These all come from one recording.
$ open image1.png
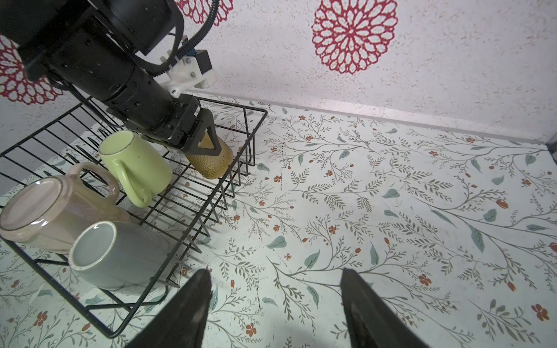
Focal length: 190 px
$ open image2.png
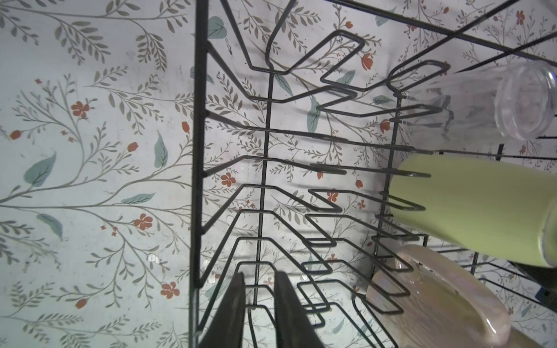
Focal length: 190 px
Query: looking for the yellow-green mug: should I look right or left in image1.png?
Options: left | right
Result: left
